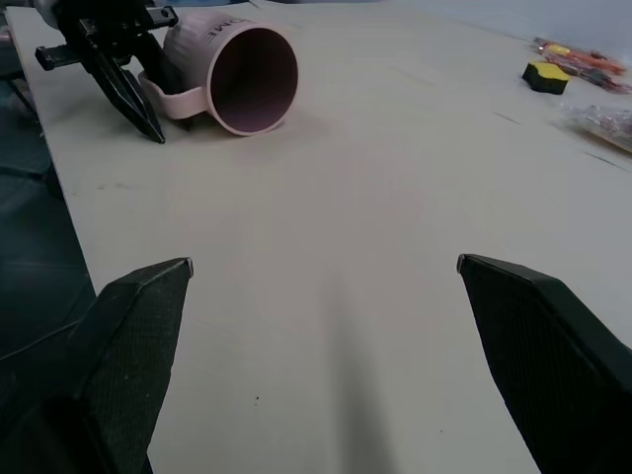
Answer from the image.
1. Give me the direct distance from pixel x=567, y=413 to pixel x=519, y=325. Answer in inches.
0.7
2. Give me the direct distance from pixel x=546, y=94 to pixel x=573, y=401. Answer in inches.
20.2
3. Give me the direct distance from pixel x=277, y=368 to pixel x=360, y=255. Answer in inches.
3.4
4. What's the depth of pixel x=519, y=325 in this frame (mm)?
75
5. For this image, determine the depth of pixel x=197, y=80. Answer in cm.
29.2
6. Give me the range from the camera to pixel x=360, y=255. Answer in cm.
22.6
